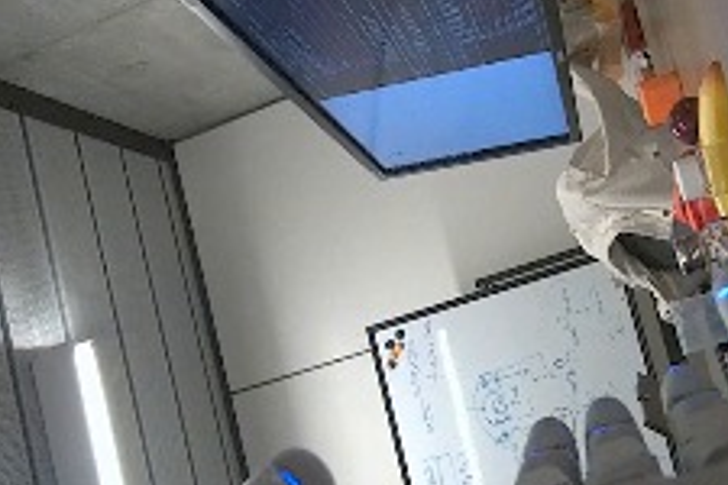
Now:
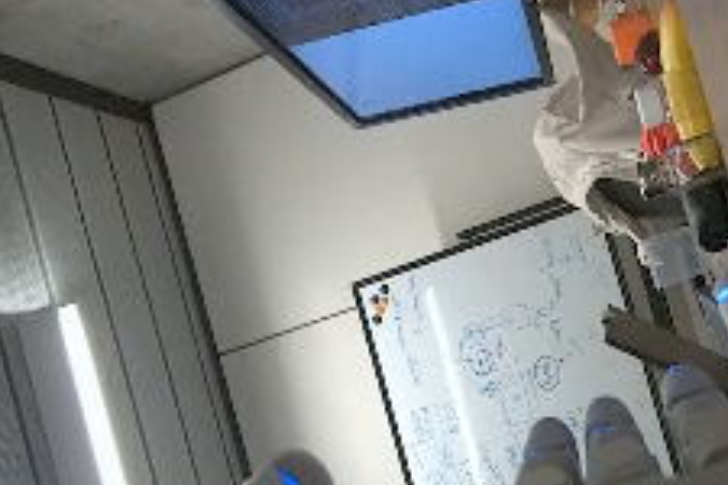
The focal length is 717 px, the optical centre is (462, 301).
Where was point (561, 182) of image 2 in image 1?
[581, 234]
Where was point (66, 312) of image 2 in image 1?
[81, 346]
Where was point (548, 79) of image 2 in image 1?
[575, 135]
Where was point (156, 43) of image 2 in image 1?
[182, 84]
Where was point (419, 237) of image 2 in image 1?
[436, 285]
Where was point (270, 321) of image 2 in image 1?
[282, 362]
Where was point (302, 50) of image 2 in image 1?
[331, 103]
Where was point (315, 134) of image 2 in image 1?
[338, 182]
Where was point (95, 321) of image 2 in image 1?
[109, 355]
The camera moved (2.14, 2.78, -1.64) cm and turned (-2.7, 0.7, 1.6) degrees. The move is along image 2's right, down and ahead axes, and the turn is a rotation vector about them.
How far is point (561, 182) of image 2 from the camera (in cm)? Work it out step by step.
Match in image 1: (581, 234)
Lens distortion: small, but non-square pixels can throw off triangulation
Depth ~ 167.3 cm
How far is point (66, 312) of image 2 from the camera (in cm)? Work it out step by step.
Match in image 1: (81, 346)
Lens distortion: small
Corrected for the turn = (81, 346) rotated by (2.7, -0.7, -1.6) degrees = (71, 323)
Shift in y = 323 - 312 = 11 px
Pixels from centre = 323 - 301 = 22 px
Depth = (focal length * move down - pixels from centre * move ahead) / shift = (717 * 2.78 - 22 * (-1.64)) / 11 = (1993.26 - (-36.08)) / 11 = 2029.34 / 11 = 184.5 cm
